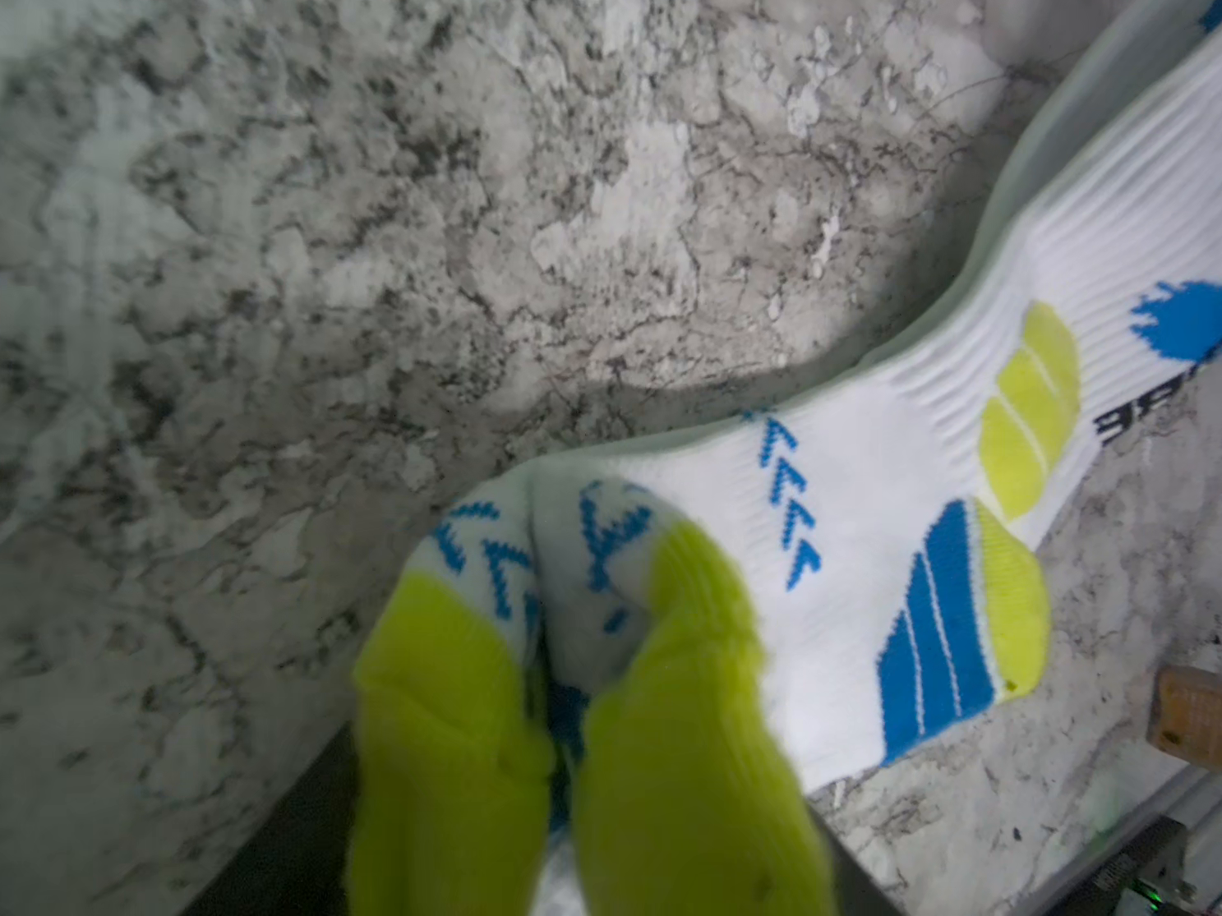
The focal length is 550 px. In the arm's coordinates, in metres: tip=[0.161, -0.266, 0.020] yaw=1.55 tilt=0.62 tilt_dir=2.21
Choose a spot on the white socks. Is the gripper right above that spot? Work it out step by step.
White socks: pixel (835, 528)
Going straight down, the gripper lands at: (495, 702)
Gap right in the image ≈ 0.060 m
Gap up in the image ≈ 0.030 m
Image right, in the arm's axes = (cos(yaw), sin(yaw)) = (cos(1.55), sin(1.55)) = (0.021, 1.000)
Image up, in the arm's axes = (-sin(yaw), cos(yaw)) = (-1.000, 0.021)
Move = gap right × image right + gap up × image up = 0.060 × (0.021, 1.000) + 0.030 × (-1.000, 0.021) = (-0.029, 0.061) m
Target = tip + move = (0.161, -0.266) + (-0.029, 0.061) = (0.132, -0.205) m
Length of the move = √((-0.029)² + 0.061²) = 0.068 m
Lined up (within 0.02 m)? 0.068 ≥ 0.02, so no
